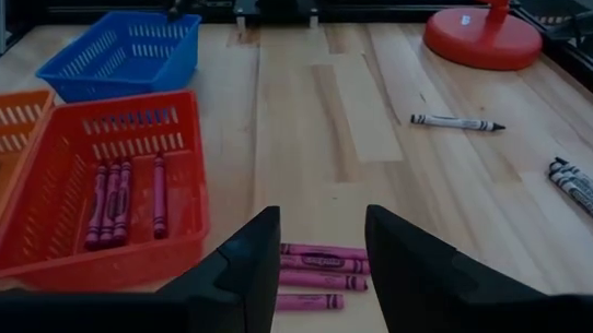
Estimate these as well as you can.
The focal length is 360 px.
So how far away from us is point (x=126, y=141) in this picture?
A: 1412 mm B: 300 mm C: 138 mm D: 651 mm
B
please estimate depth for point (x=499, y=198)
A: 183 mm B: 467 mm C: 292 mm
C
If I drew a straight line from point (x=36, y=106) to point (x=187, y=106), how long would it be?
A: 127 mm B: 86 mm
A
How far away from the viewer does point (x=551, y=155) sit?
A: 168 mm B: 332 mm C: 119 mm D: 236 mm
B
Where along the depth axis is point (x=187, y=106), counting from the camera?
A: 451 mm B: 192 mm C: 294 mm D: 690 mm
C
